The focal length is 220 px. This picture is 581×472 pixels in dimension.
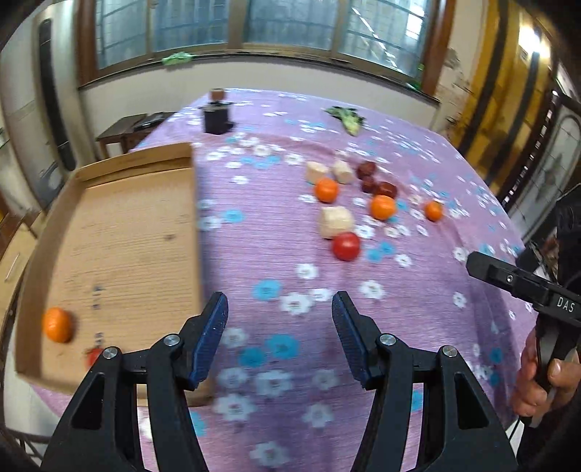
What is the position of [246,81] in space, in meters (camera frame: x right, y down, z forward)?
(-0.203, -0.961, 1.126)

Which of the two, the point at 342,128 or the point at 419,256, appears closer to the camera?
the point at 419,256

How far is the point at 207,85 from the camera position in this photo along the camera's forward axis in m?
1.132

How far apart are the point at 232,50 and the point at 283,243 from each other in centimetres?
143.7

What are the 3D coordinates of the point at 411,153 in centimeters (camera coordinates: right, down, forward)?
(33.4, -21.4, 46.4)

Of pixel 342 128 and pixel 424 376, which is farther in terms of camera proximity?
pixel 342 128

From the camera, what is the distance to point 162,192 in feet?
0.846

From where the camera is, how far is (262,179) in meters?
0.312

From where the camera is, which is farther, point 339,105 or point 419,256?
point 339,105

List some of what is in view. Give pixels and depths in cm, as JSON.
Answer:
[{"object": "cardboard tray", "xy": [120, 232], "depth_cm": 20.8}, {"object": "small wooden side table", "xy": [123, 134], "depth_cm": 102.5}]

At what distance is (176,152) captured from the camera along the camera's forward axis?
27.6cm

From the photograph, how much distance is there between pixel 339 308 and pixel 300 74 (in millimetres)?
1404

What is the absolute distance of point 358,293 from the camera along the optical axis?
20.6 centimetres

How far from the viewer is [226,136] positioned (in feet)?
1.227

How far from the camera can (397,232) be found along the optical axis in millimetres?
269

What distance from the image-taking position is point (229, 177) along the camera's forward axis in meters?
0.308

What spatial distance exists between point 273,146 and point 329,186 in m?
0.149

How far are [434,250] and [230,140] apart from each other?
1.232ft
